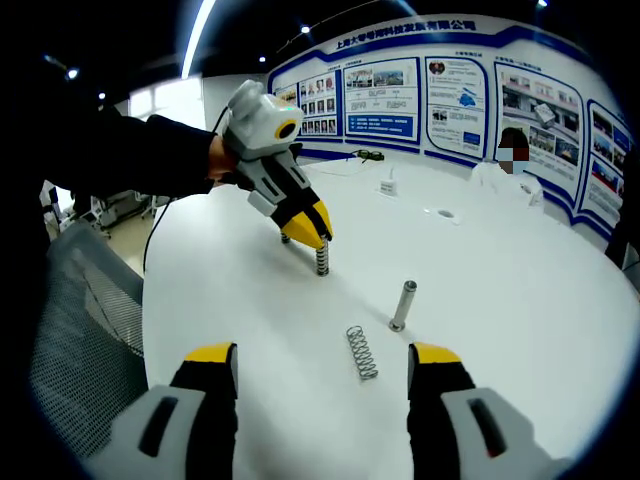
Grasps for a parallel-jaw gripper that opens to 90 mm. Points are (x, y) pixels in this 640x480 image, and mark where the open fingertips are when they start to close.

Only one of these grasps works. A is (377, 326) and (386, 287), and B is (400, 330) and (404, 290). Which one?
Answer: B

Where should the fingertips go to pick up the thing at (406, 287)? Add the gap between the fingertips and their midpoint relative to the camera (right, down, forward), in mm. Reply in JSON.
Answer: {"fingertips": [[387, 306], [417, 312]], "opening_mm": 29, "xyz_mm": [73, 57, 179]}

